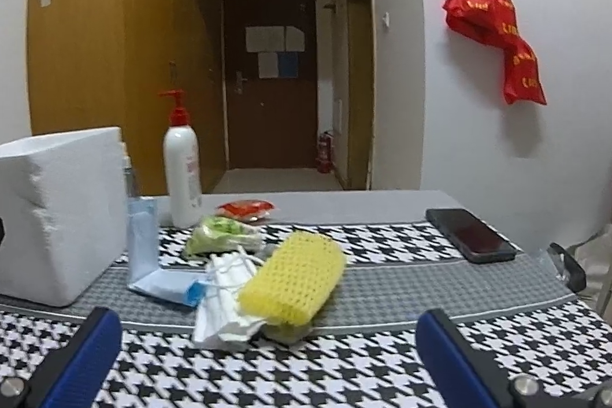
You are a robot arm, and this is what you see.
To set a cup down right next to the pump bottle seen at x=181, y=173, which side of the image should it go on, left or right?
Left

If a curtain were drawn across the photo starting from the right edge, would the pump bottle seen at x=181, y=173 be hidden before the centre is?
No

